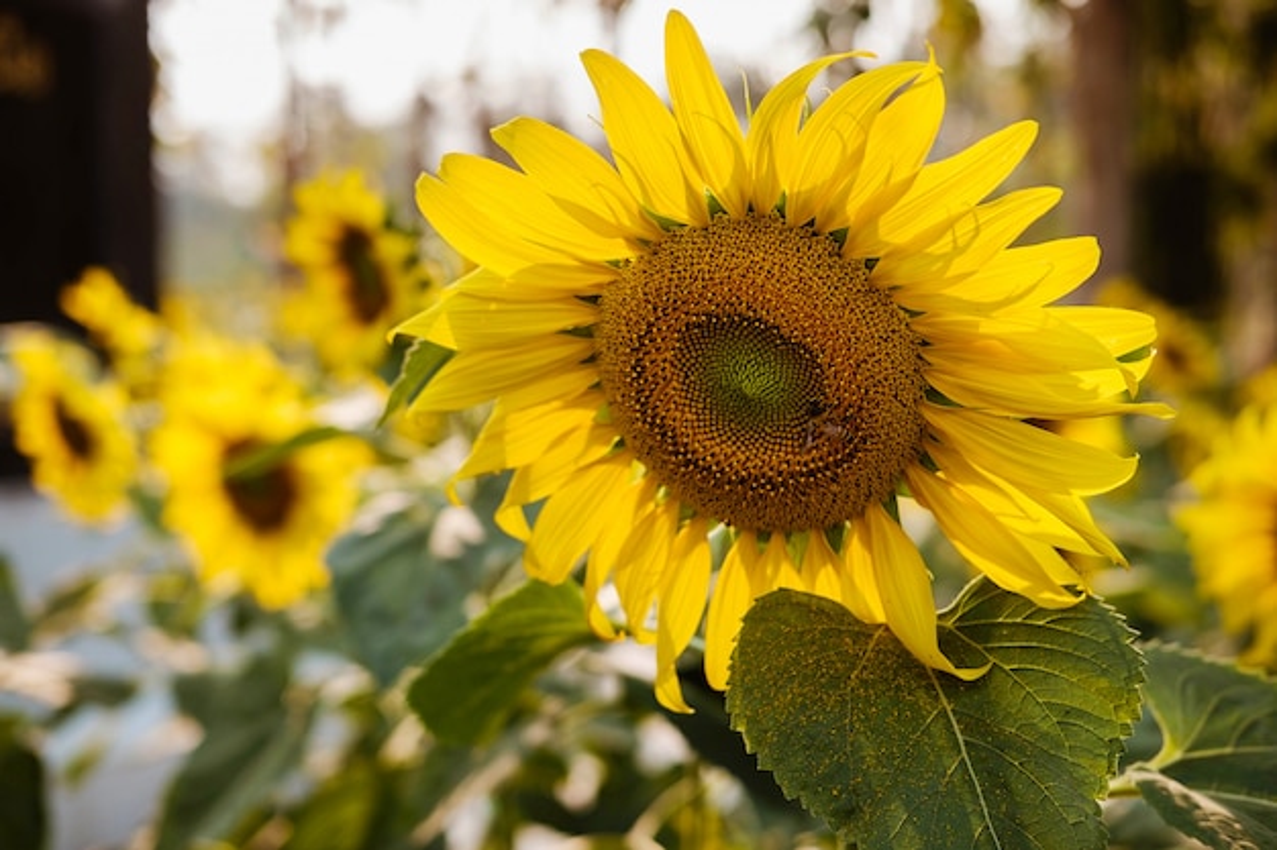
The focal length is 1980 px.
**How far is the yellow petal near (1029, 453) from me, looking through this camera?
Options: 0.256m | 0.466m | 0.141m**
0.466m

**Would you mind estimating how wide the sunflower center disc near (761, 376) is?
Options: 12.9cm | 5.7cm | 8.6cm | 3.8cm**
8.6cm

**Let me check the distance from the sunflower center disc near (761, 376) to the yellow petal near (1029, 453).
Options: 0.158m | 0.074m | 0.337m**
0.074m

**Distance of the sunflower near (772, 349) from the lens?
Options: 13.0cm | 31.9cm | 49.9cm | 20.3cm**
49.9cm

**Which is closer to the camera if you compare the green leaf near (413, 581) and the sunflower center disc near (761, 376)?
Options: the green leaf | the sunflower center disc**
the sunflower center disc

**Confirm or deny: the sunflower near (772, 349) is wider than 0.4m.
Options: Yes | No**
No

